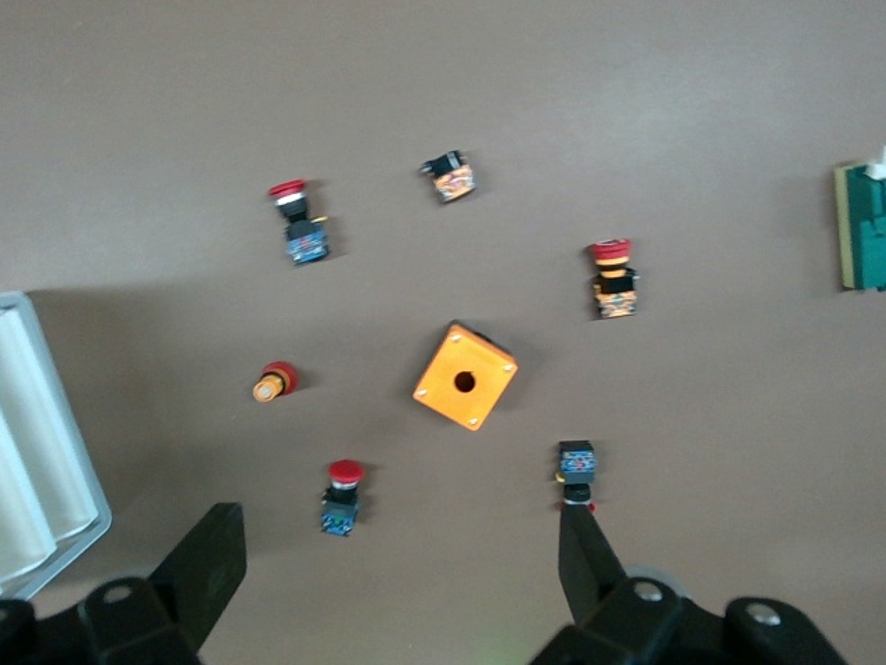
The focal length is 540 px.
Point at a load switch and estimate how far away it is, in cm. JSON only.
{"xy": [864, 229], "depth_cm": 50.8}
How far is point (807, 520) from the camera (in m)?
0.608
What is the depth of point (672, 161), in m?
0.525
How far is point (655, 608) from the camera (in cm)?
10.0
